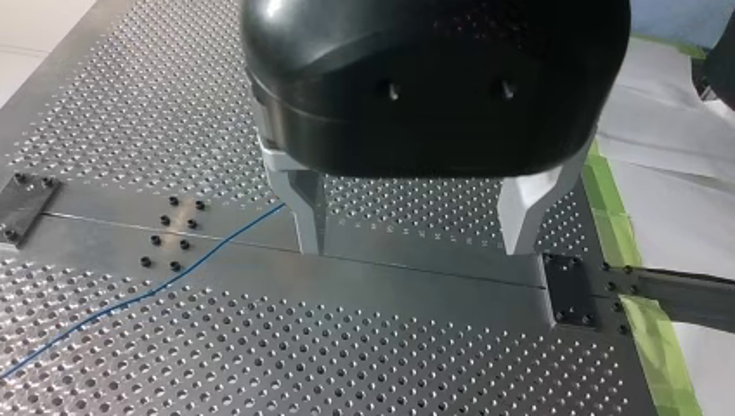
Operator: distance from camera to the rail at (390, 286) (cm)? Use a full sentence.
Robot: The rail at (390, 286) appears at a camera distance of 58.6 centimeters.
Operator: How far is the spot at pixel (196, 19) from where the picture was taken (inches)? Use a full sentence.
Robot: From the viewpoint of this photo, the spot at pixel (196, 19) is 34.7 inches away.
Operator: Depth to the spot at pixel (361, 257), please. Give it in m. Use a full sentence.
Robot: The spot at pixel (361, 257) is at a depth of 0.608 meters.
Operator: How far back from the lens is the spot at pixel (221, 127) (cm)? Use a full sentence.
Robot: The z-distance from the camera to the spot at pixel (221, 127) is 71.5 centimeters.
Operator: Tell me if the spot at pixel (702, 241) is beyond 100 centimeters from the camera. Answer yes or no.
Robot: No.
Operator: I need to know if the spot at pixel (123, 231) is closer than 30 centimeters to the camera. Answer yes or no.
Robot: No.
